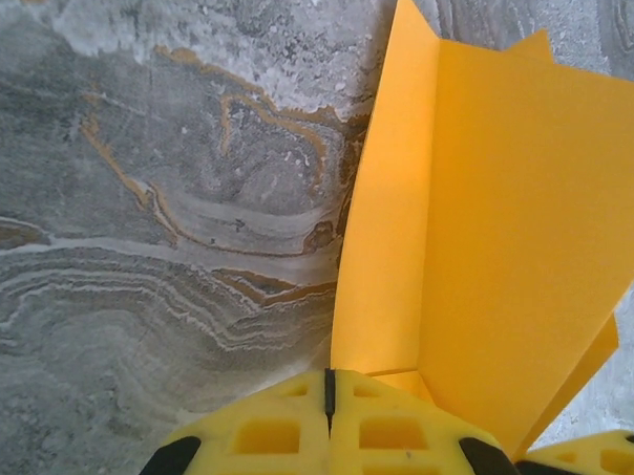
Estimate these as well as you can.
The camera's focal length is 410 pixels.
What's the distance to the paper plane seen at (507, 220) from the camera position?
[1] 0.216 m
[2] 0.106 m
Answer: [2] 0.106 m
Need depth of the spot at pixel (156, 232) from the camera.
[1] 0.078 m
[2] 0.161 m
Answer: [1] 0.078 m
which one is more distant the spot at pixel (79, 34) or the spot at pixel (219, 300)
[1] the spot at pixel (79, 34)
[2] the spot at pixel (219, 300)
Answer: [2] the spot at pixel (219, 300)
The spot at pixel (387, 419) — depth?
[1] 0.071 m
[2] 0.037 m
[3] 0.019 m
Answer: [1] 0.071 m
Which has the lower depth value, the spot at pixel (519, 440) or the spot at pixel (109, 144)?
[1] the spot at pixel (519, 440)
[2] the spot at pixel (109, 144)
Answer: [2] the spot at pixel (109, 144)
Could you estimate how far the spot at pixel (53, 373) is from the camera?
[1] 0.111 m
[2] 0.072 m
[3] 0.046 m
Answer: [2] 0.072 m
Distance, the spot at pixel (109, 144) to the paper plane seen at (507, 220)?
[1] 0.187 m
[2] 0.023 m
[3] 0.046 m
[4] 0.092 m
Answer: [4] 0.092 m
